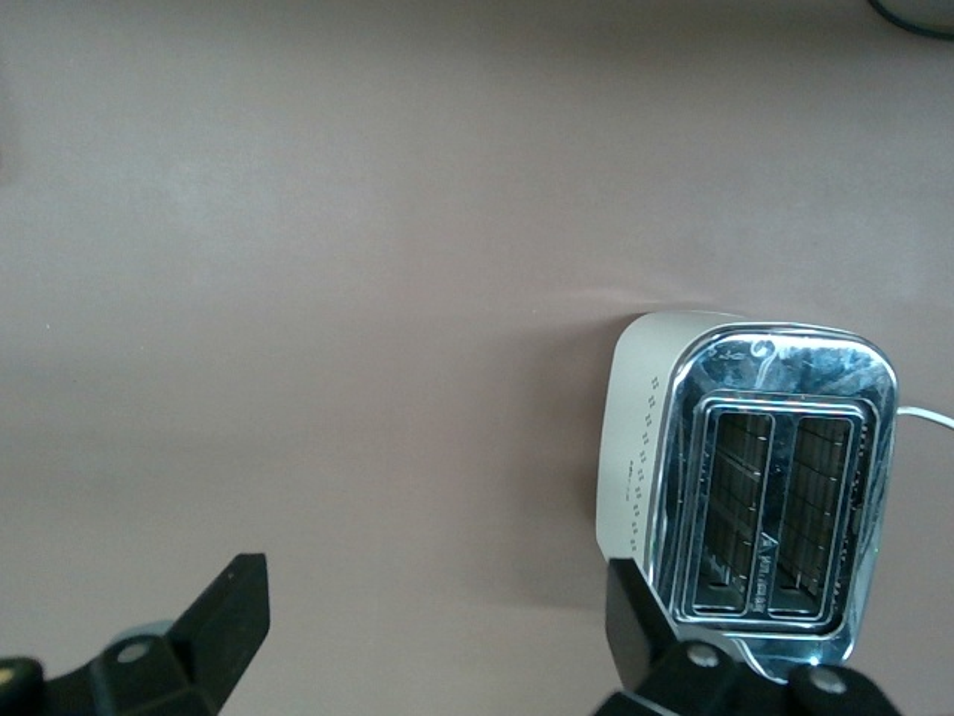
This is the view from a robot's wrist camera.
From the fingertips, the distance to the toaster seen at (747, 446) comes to 290 millimeters.
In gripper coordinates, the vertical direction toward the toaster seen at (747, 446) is down.
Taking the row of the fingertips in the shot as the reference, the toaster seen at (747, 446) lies above it.
